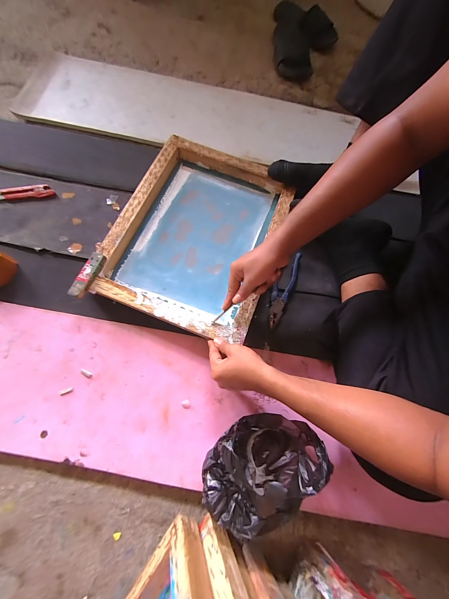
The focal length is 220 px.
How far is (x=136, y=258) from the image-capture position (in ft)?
1.765

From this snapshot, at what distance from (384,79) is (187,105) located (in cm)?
53.7

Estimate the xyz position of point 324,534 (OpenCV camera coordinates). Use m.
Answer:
(0.181, 0.425, 0.403)

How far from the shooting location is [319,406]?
12.92 inches

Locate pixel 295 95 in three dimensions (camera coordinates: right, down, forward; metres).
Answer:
(0.228, -0.652, 0.715)

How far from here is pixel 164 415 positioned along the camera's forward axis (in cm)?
44.3

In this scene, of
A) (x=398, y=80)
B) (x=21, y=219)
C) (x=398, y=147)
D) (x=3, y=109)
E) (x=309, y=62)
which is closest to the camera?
(x=398, y=147)

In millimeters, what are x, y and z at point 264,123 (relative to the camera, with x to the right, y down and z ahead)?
(123, -537, 682)

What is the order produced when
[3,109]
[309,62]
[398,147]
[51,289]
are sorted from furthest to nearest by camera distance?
[309,62]
[3,109]
[51,289]
[398,147]

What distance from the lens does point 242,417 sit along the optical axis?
1.465 ft

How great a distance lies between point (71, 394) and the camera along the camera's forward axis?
0.448 meters

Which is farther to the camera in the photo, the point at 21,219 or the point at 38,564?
the point at 21,219

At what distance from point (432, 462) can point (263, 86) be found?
101.6 centimetres

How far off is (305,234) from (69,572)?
699 millimetres

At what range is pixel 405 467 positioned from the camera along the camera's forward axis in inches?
10.43

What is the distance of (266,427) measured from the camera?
16.92 inches

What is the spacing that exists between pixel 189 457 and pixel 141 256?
441 mm

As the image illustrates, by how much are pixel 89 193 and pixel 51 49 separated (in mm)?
579

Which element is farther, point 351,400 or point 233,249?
point 233,249

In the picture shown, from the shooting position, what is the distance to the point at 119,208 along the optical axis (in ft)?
1.865

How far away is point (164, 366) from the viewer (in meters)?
0.471

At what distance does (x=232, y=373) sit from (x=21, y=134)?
2.798ft

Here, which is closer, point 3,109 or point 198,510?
point 198,510
